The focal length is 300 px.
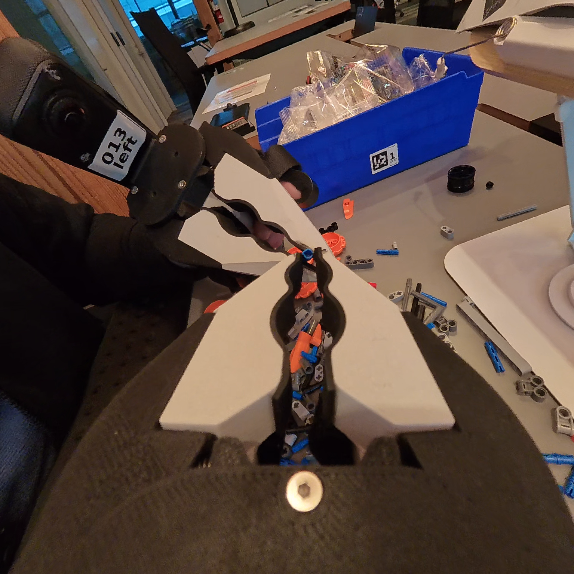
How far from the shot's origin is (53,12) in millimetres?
3266

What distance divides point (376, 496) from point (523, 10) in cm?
24.4

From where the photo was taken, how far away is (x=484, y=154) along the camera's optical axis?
39.0cm

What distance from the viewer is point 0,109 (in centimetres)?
14.2

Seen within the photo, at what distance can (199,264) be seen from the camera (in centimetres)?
18.8

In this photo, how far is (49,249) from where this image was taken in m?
0.36

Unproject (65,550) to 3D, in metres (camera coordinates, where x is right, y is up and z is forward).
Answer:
(-0.033, -0.040, 0.049)

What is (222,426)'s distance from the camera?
64mm

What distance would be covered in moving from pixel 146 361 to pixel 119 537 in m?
0.29

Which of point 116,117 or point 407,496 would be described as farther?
point 116,117

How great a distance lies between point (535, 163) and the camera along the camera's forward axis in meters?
0.34

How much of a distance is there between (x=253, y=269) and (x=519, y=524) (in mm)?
147

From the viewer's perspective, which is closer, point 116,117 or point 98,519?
point 98,519

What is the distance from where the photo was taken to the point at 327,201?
0.44 m

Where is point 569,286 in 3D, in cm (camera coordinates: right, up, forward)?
(22.5, 0.1, 22.1)

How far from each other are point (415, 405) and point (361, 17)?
157.1 cm

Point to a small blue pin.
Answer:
[306, 255]
